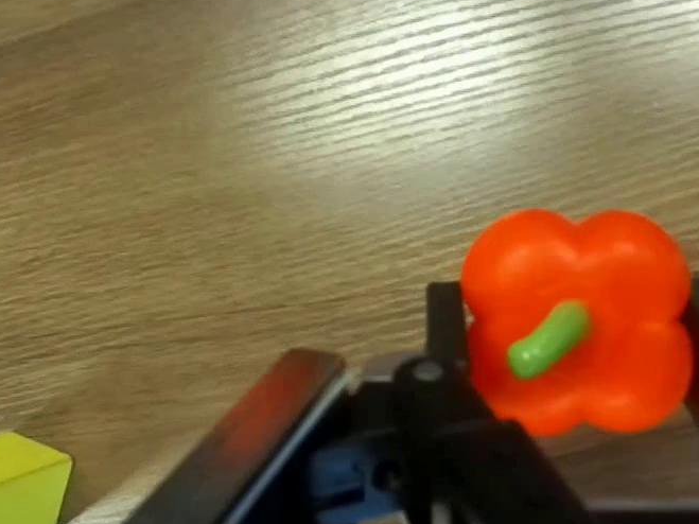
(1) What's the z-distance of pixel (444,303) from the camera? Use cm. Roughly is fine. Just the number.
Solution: 15
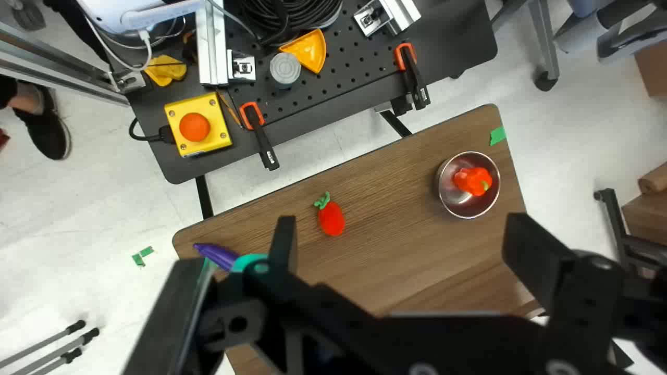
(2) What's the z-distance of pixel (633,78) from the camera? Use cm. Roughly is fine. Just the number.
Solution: 170
